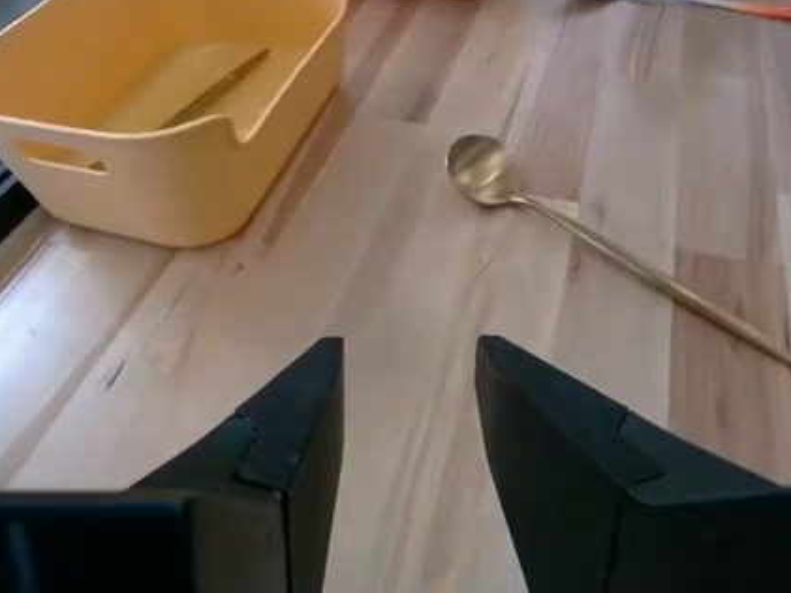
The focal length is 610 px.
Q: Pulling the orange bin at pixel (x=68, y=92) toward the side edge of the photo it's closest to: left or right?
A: left
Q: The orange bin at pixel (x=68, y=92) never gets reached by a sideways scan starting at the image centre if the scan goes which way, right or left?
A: right
